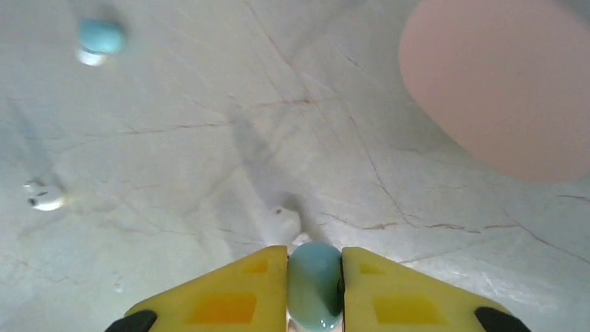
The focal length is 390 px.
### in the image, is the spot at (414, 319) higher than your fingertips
no

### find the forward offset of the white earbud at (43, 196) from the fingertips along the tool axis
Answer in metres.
0.106 metres

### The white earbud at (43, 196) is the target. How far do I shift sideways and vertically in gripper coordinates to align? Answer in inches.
left by 5.9 inches / down by 2.4 inches

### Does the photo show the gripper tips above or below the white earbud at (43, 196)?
below

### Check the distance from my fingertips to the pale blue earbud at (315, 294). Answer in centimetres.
0.9 centimetres

